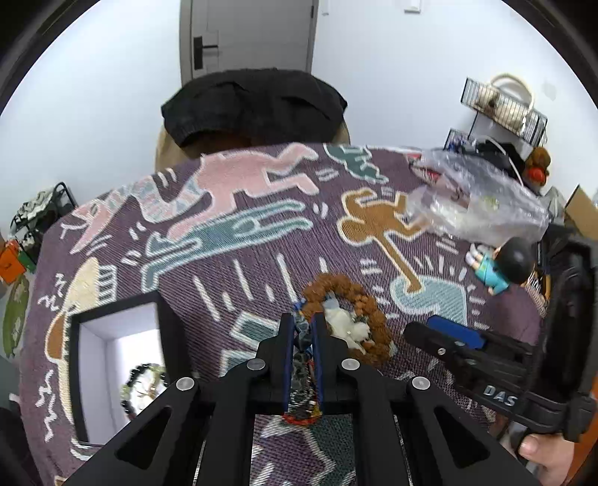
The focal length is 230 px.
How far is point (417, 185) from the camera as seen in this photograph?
398mm

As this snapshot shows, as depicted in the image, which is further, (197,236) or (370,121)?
(370,121)

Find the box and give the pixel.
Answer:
[111, 359]

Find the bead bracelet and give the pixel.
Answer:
[358, 299]

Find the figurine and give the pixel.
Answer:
(501, 265)

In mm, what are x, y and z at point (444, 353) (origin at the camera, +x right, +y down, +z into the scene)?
(97, 63, 124)

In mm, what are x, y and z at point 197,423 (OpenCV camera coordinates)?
(-32, 50, 52)

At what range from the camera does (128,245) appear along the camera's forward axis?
0.25m

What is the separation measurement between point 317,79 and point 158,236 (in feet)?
1.91

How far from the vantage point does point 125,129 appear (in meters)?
0.97

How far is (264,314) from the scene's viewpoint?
213mm

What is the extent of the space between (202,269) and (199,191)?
0.16 metres

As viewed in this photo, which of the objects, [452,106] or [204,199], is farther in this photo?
[452,106]

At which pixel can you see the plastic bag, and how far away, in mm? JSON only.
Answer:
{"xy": [478, 197], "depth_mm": 270}

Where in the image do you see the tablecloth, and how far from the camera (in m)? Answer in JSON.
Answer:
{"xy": [239, 261], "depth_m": 0.250}

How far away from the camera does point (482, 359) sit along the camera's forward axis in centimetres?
9.6

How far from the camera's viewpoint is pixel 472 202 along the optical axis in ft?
0.85

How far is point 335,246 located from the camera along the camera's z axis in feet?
0.90

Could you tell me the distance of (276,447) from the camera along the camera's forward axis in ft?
0.45

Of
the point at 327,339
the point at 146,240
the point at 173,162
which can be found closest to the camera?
the point at 327,339

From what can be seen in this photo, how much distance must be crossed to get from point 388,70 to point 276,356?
3.940 ft

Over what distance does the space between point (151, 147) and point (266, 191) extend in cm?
143.6
